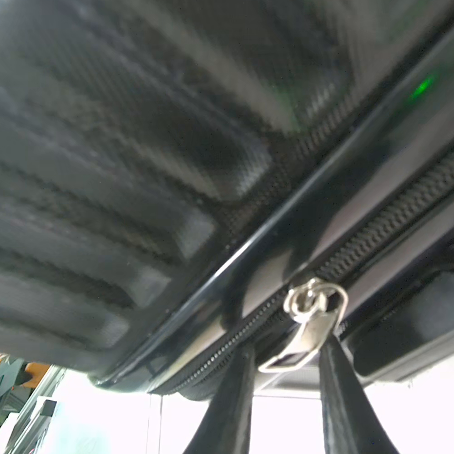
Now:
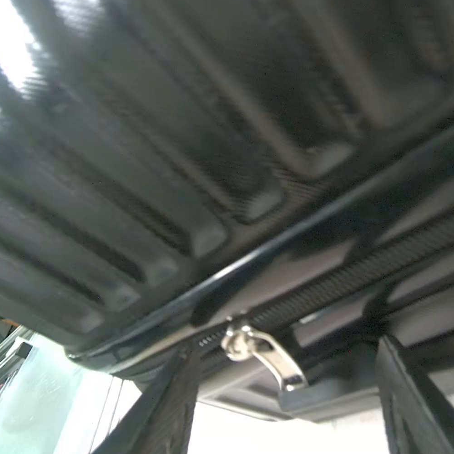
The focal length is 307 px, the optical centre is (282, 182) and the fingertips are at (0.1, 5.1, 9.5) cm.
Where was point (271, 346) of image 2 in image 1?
[342, 298]
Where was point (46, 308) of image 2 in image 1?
[53, 327]
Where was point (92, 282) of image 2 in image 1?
[108, 274]
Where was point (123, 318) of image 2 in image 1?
[153, 315]
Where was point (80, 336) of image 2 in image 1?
[105, 354]
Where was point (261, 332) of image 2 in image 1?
[330, 283]
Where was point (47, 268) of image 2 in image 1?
[46, 271]
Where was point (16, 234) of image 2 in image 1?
out of view
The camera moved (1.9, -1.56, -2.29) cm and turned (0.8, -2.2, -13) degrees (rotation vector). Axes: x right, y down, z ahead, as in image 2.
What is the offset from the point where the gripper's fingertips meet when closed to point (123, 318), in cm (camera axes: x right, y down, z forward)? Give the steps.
Same point in image 1: (153, 315)
Lens distortion: small, but non-square pixels can throw off triangulation
Depth ≈ 10.1 cm
Right of the camera ≈ -5.3 cm
Down from the camera ≈ 4.2 cm
Offset = (right, down, depth) - fingertips = (-5.3, 4.2, 10.1) - (0.1, 5.1, 9.5) = (-5.4, -0.9, 0.6) cm
If I closed now, would that point be between the fingertips? no
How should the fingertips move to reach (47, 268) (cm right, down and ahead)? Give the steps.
Same point in image 1: (46, 271)
Lens distortion: small
Corrected for the turn = (46, 271) rotated by (-0.8, 2.2, 13) degrees = (50, 220)
Parallax in y = 220 - 268 = -48 px
Pixels from centre = 220 - 182 = 38 px
Depth = (focal length × move down - pixels from centre × move ahead) / parallax = (307 × (-1.56) - 38 × (-2.29)) / (-48) = (-478.92 - (-87.02)) / (-48) = -391.9 / (-48) = 8.2 cm
Right of the camera ≈ -6.3 cm
Down from the camera ≈ 2.1 cm
Offset = (right, down, depth) - fingertips = (-6.3, 2.1, 8.2) - (0.1, 5.1, 9.5) = (-6.4, -3.0, -1.3) cm
If I closed now, would that point be between the fingertips? no
